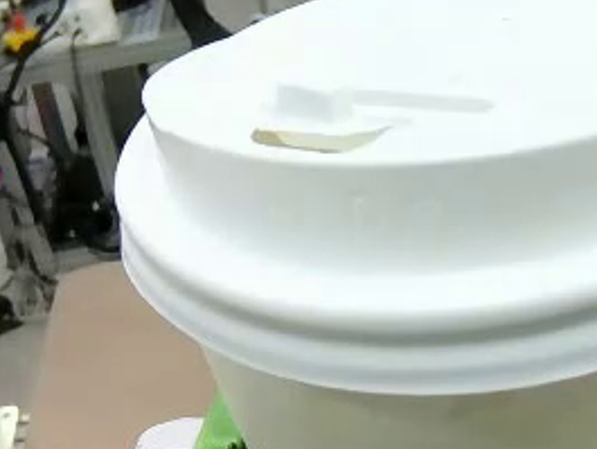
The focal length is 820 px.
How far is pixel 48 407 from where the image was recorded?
0.769m

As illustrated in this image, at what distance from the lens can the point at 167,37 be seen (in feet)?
6.799

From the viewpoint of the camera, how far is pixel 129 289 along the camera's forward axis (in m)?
0.912

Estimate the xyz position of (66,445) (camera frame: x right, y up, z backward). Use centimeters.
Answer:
(-21.7, -20.3, -72.2)

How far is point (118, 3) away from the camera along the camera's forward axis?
92.84 inches

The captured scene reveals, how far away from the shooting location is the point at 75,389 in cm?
78.5

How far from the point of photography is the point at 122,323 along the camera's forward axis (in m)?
0.862

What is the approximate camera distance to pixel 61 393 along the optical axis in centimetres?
78.2

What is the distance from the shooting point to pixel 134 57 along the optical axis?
2083 millimetres

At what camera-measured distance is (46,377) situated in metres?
0.805
